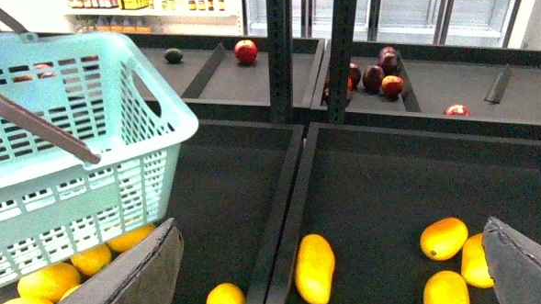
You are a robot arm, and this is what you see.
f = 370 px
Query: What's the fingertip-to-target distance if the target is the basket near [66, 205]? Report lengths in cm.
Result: 40.2 centimeters.
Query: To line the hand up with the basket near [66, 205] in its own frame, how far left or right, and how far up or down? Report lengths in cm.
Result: Left by 26.2 centimeters, down by 18.9 centimeters.
